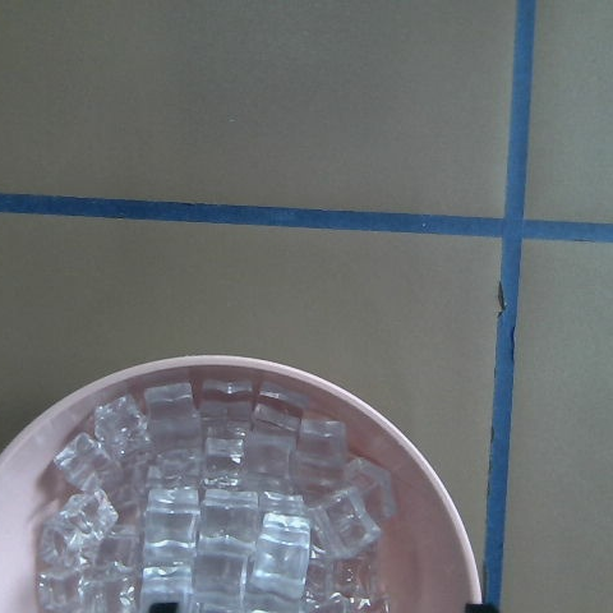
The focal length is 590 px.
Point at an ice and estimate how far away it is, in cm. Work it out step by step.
Pixel: (230, 514)
Edges: (227, 551), (231, 492)
Apparent span = √((231 - 227)² + (551 - 492)²) = 59 px
True span ≈ 2.5 cm
Distance = focal length × true span / apparent span = 590 × 2.5 / 59 = 25.0 cm
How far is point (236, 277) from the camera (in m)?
0.32
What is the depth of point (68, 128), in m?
0.31
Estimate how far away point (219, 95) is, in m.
0.31
